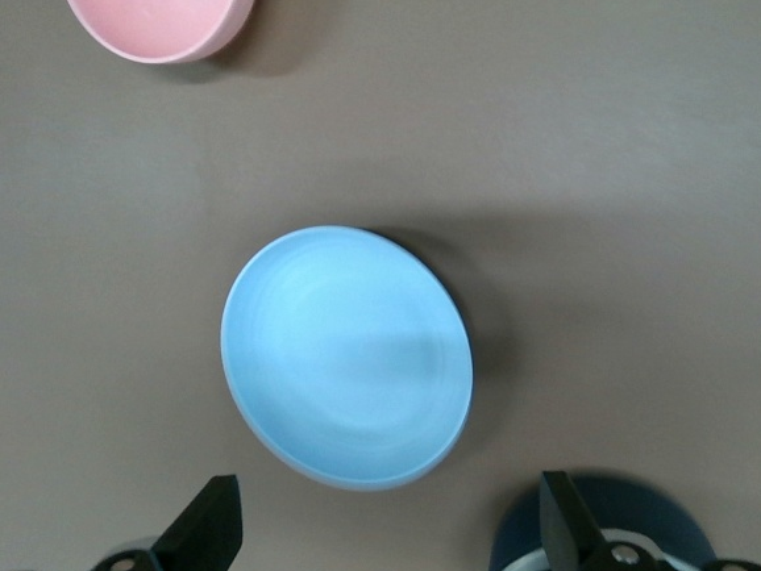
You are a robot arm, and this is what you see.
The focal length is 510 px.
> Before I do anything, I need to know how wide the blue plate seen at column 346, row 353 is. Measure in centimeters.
approximately 20.0 cm
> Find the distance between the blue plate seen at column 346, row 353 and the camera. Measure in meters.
approximately 0.396 m
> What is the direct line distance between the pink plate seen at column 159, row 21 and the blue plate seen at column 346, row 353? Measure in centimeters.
approximately 27.5 cm
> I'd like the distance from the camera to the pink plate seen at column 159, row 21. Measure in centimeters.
approximately 36.0 cm
